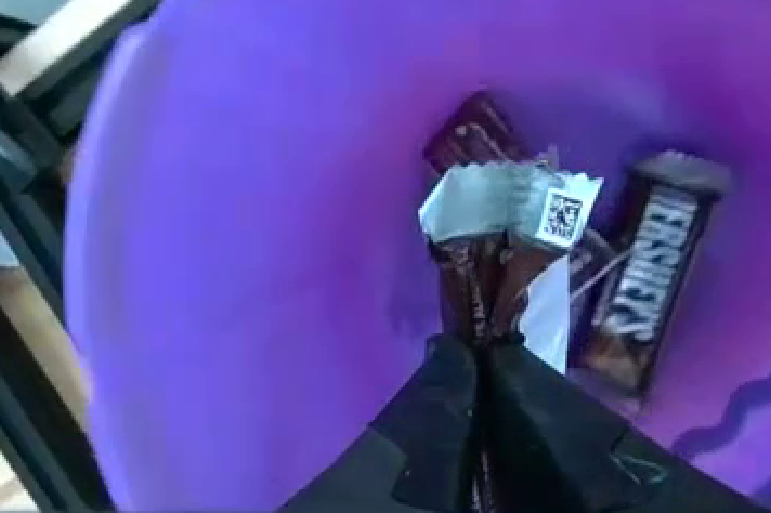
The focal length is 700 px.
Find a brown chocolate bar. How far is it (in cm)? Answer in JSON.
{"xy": [676, 185], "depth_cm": 21.4}
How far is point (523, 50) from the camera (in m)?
0.211
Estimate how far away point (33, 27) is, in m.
0.296
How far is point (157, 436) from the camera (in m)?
0.138
